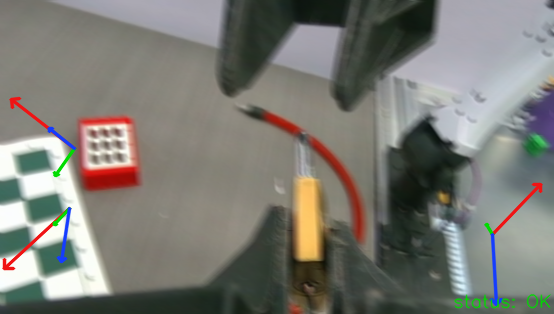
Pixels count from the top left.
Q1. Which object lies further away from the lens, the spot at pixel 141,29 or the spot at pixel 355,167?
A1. the spot at pixel 141,29

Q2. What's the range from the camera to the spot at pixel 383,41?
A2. roughly 0.179 meters

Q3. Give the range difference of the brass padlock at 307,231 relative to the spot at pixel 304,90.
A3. roughly -0.657 meters

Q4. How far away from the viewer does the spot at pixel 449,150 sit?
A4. roughly 0.518 meters

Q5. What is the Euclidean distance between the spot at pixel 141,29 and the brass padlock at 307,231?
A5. roughly 0.767 meters

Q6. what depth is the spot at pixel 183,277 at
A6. roughly 0.512 meters

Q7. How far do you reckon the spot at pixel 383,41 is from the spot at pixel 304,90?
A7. roughly 0.608 meters

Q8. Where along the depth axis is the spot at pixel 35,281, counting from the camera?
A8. roughly 0.480 meters

